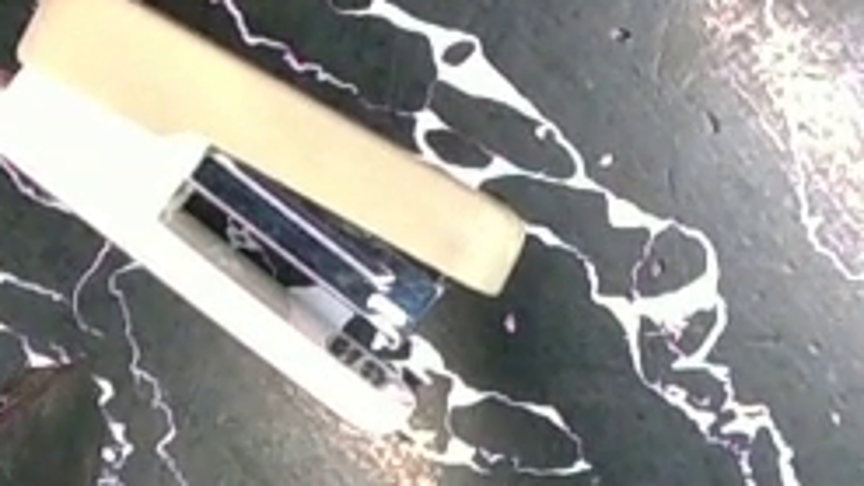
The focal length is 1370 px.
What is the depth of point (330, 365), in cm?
26.2
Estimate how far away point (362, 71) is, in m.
0.282
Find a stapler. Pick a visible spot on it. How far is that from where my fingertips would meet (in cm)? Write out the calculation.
Where the fingertips would meet: pixel (480, 396), depth ≈ 14.9 cm
Stapler: pixel (288, 222), depth ≈ 27.4 cm
Ahead = object depth - fingertip depth = 27.4 - 14.9 = 12.5 cm
Right of the fingertips ≈ -4.0 cm
Down from the fingertips ≈ -1.9 cm
Distance = √(ahead² + right² + down²) = √(12.5² + (-4.0)² + (-1.9)²) = 13.3 cm
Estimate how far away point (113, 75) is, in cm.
25.4
